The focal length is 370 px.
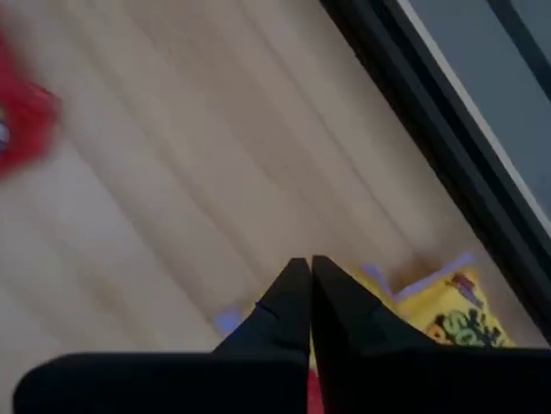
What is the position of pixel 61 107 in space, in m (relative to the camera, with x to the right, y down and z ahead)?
(-0.090, -0.042, 0.153)

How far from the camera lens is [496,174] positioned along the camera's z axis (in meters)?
0.179

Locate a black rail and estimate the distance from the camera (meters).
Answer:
(433, 128), 0.176 meters

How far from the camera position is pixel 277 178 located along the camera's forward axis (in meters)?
0.172

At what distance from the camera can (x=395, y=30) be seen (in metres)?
0.171

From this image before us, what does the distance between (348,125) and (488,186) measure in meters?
0.072

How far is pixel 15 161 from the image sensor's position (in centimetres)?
14.2

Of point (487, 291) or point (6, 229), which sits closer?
point (6, 229)

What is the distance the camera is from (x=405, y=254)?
0.185 m

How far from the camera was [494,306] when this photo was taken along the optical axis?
0.629ft

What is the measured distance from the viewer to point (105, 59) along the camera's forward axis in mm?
158

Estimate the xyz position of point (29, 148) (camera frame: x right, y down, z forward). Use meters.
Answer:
(-0.097, -0.023, 0.142)

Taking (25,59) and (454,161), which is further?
(454,161)

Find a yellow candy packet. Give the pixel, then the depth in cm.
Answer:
(444, 304), 16.7 cm

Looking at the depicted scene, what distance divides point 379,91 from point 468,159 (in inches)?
2.08

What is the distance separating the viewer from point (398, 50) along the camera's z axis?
0.560ft

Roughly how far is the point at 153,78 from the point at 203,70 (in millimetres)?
22

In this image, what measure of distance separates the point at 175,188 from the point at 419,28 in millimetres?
135
